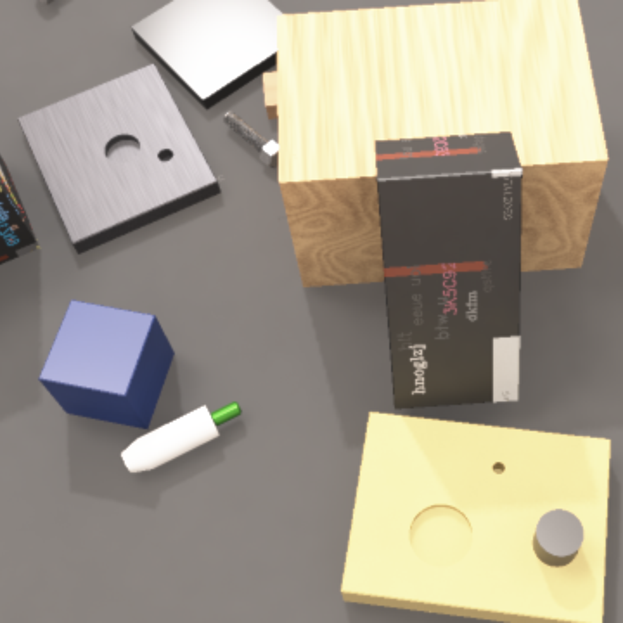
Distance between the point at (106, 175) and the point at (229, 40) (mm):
85 mm
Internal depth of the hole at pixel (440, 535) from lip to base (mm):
3 mm
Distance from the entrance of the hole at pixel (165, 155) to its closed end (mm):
6 mm
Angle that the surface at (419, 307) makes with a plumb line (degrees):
26°
